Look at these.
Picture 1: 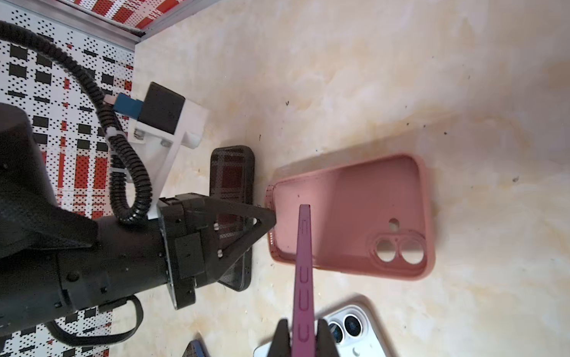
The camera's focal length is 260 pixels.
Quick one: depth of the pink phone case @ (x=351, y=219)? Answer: 19.5 cm
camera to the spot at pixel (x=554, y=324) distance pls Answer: 12.2 cm
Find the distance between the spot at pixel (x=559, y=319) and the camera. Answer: 12.1 cm
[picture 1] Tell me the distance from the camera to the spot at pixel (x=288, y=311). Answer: 24.0 cm
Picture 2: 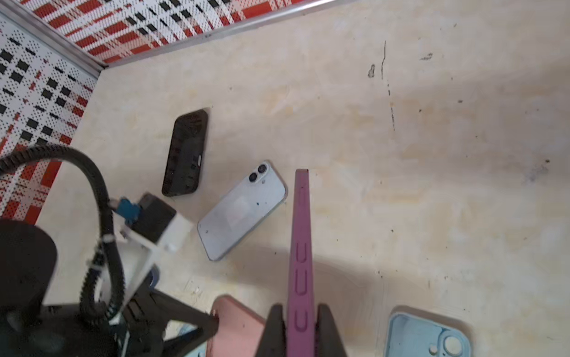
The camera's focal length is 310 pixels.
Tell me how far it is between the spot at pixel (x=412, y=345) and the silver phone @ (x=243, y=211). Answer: 25.7 cm
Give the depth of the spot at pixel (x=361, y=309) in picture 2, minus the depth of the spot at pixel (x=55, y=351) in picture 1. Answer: -22.9 cm
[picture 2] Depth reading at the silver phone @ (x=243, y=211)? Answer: 45.7 cm
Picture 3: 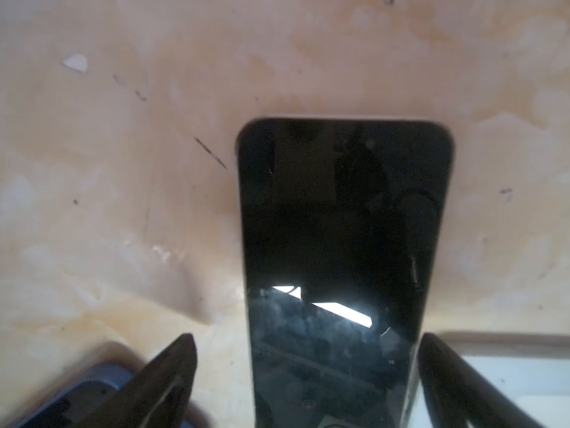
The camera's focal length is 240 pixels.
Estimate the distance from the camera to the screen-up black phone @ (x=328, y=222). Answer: 8.9 cm
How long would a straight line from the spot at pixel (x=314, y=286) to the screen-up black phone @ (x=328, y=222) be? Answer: 2.6 cm
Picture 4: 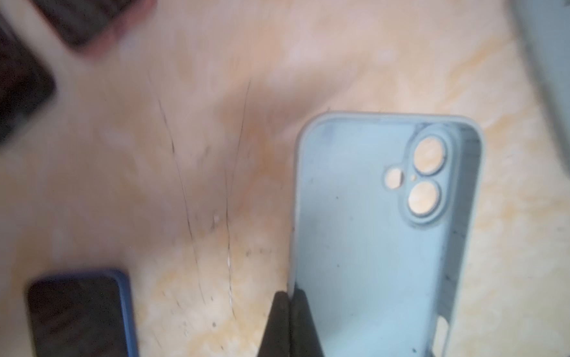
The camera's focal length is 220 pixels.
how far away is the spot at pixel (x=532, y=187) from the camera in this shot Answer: 16.3 cm
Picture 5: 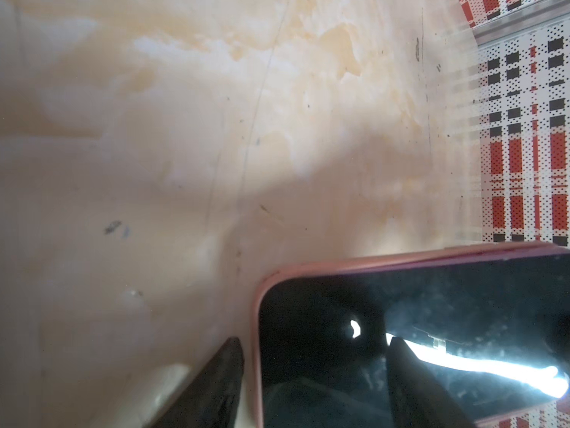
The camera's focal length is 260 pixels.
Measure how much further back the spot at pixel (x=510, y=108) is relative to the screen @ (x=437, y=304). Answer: 40.2 cm
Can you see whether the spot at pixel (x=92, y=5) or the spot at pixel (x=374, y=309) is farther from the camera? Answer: the spot at pixel (x=374, y=309)
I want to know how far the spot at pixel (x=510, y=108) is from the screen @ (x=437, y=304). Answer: 63.8 cm
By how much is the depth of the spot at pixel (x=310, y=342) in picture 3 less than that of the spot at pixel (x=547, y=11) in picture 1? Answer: 2.8 cm
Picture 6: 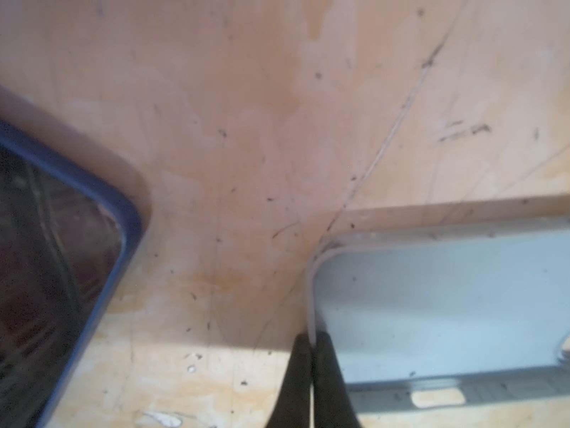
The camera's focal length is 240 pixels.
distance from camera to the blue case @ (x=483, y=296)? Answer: 8.4 cm
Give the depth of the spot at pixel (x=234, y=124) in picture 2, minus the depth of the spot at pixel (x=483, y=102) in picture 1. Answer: 38.4 cm
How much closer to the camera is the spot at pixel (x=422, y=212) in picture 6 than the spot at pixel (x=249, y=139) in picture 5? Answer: 3.0 cm
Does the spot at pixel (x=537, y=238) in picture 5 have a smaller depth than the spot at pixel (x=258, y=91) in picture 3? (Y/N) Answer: N
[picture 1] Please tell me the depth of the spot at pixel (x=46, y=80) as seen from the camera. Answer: 53.0 cm
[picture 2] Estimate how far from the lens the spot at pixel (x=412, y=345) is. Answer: 31.6 cm
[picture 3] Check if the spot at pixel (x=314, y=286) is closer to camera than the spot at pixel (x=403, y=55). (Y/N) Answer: N
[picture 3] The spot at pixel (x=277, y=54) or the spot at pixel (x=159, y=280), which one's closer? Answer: the spot at pixel (x=277, y=54)
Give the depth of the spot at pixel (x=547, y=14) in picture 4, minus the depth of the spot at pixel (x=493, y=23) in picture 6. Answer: 9.6 cm
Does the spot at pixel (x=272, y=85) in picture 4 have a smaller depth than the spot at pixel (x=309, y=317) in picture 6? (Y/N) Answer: N
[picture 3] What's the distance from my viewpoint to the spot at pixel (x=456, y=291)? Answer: 9.8 cm
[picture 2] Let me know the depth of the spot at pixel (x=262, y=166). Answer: 46.7 cm
